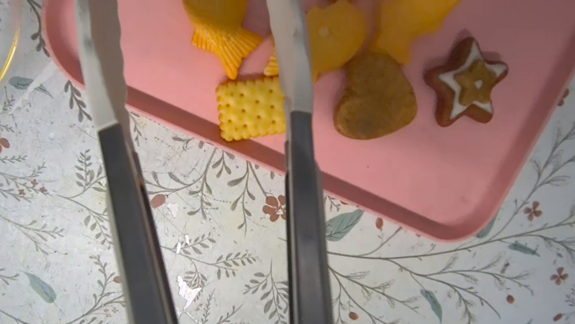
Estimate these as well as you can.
To grasp the brown heart cookie at (377, 107), the gripper must open about 0.04 m.
Judging by eye, the brown heart cookie at (377, 107) is 0.20 m from the camera.
